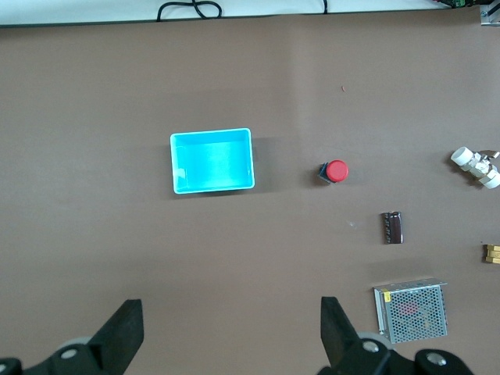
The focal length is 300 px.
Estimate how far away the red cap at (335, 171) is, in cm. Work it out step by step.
Real size: about 3.9 cm
Opposite edges: (326, 171), (348, 171)
Apparent size = 348 - 326 = 22 px
Distance from the camera = focal length * real size / apparent size = 300 * 3.9 / 22 = 53.2 cm
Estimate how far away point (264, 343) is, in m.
0.60
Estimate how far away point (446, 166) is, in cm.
61.0
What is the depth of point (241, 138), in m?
0.59
